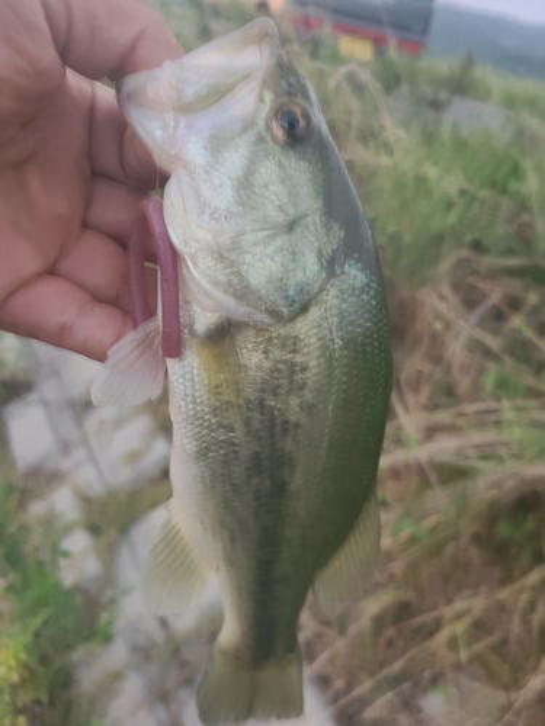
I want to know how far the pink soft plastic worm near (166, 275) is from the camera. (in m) Roughly 0.295 meters
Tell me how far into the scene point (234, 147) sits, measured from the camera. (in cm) Roughly 29.1 centimeters
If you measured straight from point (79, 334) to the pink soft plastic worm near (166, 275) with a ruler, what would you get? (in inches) Roughly 3.1 inches
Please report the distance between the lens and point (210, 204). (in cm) Roughly 29.2 centimeters
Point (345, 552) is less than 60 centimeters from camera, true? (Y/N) Y
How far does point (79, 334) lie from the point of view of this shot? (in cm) Roughly 35.5 centimeters
